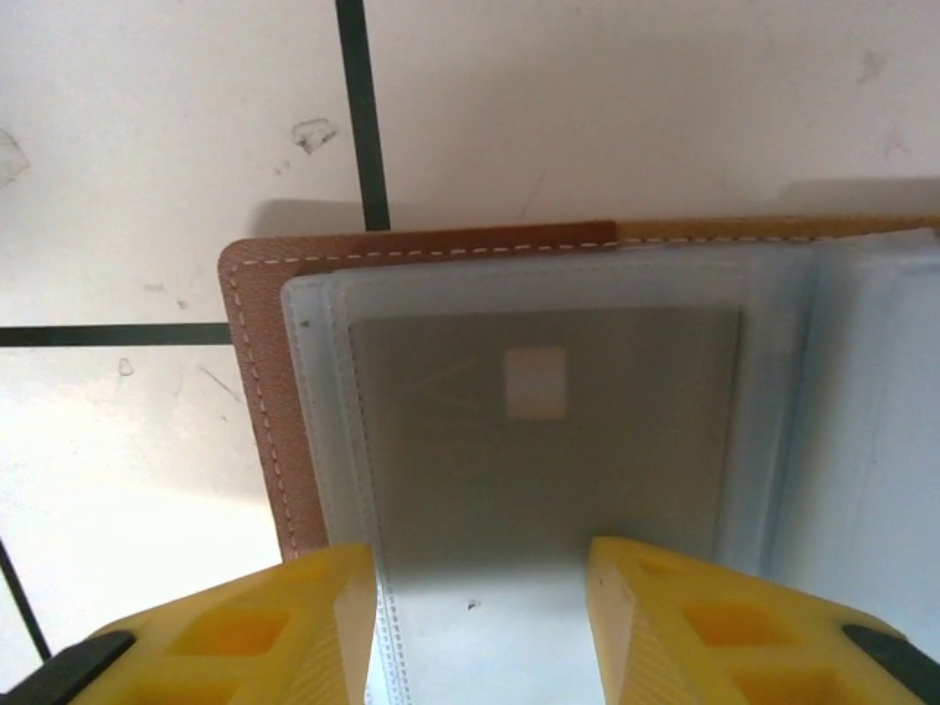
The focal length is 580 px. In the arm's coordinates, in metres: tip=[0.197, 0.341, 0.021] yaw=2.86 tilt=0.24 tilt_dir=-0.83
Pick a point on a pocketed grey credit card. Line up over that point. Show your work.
Pocketed grey credit card: at (530, 434)
Where the gripper would land: (483, 569)
Gap right in the image: about 0.008 m
Gap up in the image: about 0.025 m
Image right, in the arm's axes = (cos(yaw), sin(yaw)) = (cos(2.86), sin(2.86)) = (-0.961, 0.278)
Image up, in the arm's axes = (-sin(yaw), cos(yaw)) = (-0.278, -0.961)
Move = gap right * image right + gap up * image up = 0.008 * (-0.961, 0.278) + 0.025 * (-0.278, -0.961) = (-0.015, -0.022) m
Goal = tip + move = (0.197, 0.341) + (-0.015, -0.022) = (0.182, 0.319) m
Distance to move = sqrt((-0.015)^2 + (-0.022)^2) = 0.027 m
Lined up before the move (within 0.02 m)? 0.027 >= 0.02, so no
